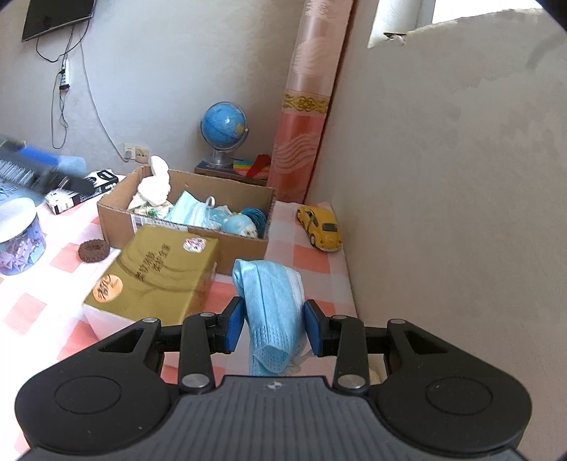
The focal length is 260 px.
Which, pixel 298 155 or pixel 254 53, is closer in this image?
pixel 298 155

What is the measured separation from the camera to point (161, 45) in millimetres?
927

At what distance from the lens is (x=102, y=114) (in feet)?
3.634

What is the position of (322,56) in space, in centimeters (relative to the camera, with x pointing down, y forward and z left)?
(-57.2, 65.5, -14.1)

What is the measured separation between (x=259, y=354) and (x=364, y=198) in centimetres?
31.7

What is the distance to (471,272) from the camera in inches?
5.59

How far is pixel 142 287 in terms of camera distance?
7.98 inches

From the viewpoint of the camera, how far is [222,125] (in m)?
0.991

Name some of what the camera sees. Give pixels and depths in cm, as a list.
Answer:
- table [311, 255]: 39.4 cm
- folded blue mask [270, 301]: 12.5 cm

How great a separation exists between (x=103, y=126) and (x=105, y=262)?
4.379 ft

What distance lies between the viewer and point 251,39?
0.933 meters

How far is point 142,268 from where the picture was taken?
220 mm

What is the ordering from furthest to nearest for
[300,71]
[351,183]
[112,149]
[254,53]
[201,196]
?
1. [112,149]
2. [254,53]
3. [300,71]
4. [351,183]
5. [201,196]

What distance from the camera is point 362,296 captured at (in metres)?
0.313

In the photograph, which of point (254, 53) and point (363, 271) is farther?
point (254, 53)

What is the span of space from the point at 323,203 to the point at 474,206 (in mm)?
435

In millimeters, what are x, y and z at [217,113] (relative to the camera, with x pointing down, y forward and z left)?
(-534, 975, 241)

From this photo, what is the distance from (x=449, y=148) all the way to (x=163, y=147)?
1360 millimetres
